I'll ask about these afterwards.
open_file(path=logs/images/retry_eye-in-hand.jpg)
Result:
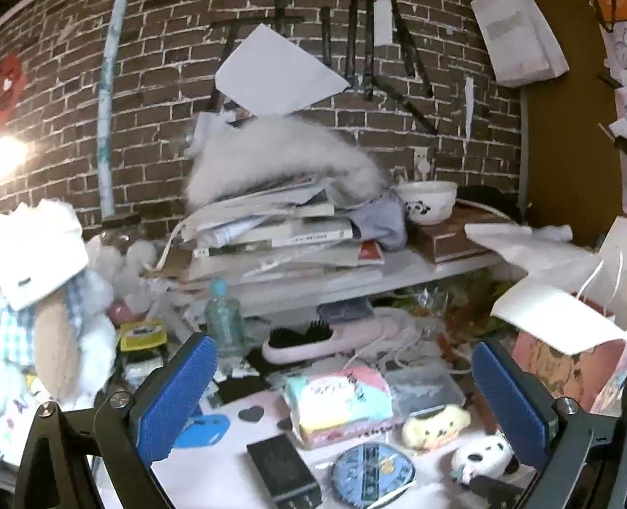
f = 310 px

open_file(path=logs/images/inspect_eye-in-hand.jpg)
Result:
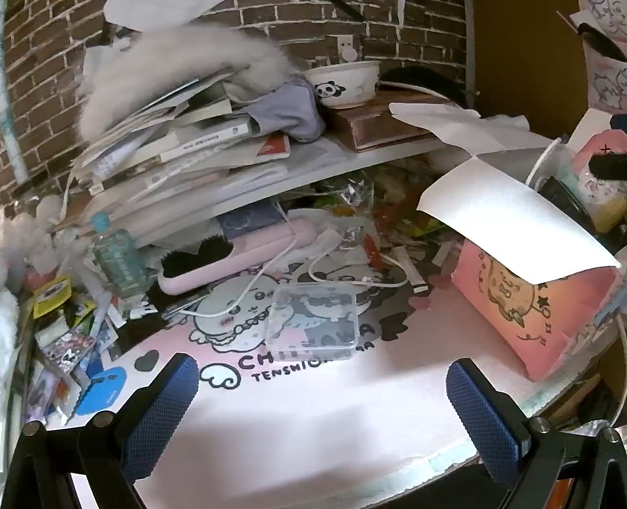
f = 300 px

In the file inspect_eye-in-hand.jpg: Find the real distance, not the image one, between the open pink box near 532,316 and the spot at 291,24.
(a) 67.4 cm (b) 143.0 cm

a

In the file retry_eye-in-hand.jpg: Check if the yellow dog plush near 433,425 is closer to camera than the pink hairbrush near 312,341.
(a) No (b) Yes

b

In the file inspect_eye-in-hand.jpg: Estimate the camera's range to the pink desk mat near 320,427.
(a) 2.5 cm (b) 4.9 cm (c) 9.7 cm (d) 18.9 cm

d

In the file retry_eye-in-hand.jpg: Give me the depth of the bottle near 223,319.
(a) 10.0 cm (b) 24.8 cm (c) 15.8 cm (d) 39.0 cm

d

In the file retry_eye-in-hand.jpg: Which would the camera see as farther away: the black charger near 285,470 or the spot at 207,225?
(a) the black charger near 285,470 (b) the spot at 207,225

b

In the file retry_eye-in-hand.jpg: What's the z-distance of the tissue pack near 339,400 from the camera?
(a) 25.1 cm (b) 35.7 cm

a

